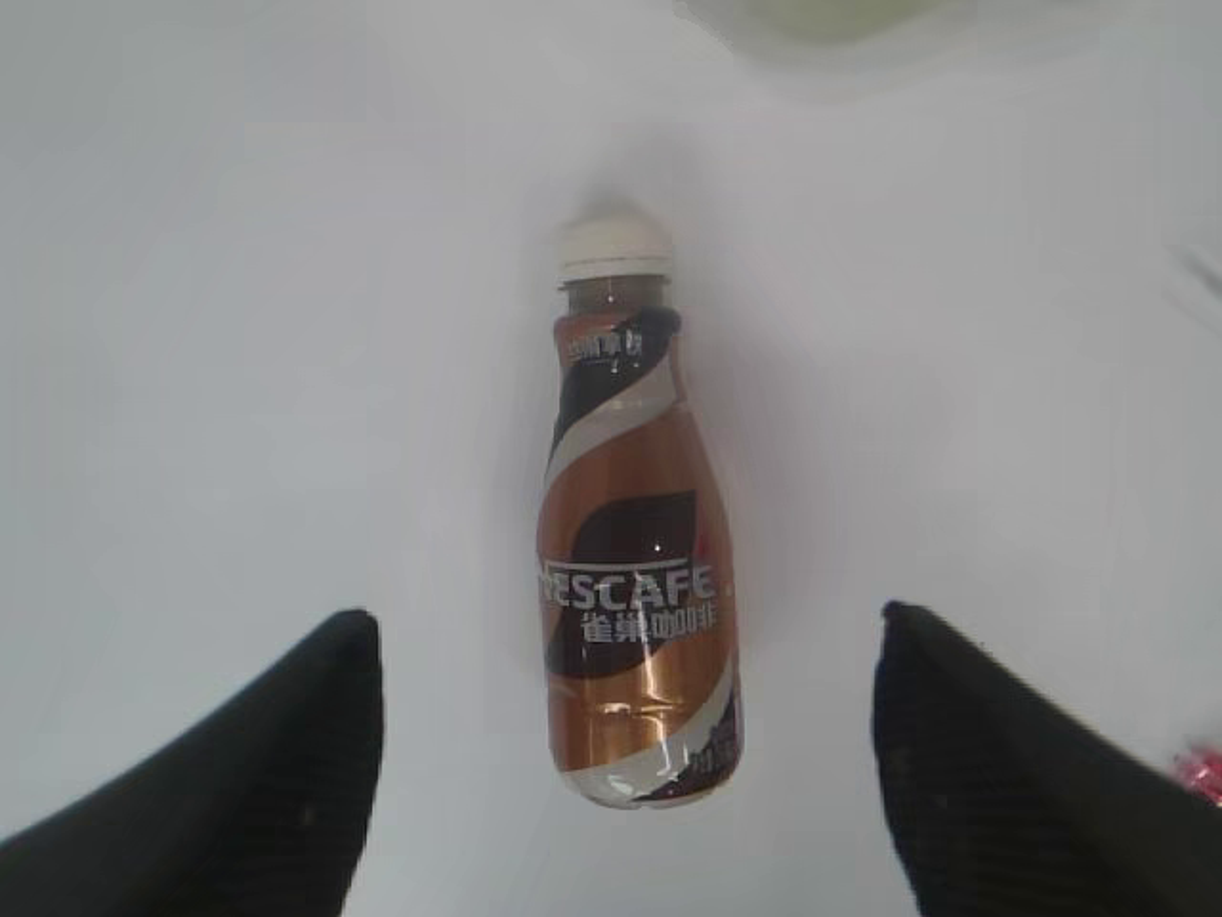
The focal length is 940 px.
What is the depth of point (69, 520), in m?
0.311
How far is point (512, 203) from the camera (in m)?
0.289
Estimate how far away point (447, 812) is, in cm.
33.2
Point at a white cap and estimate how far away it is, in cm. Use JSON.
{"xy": [617, 249], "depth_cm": 26.2}
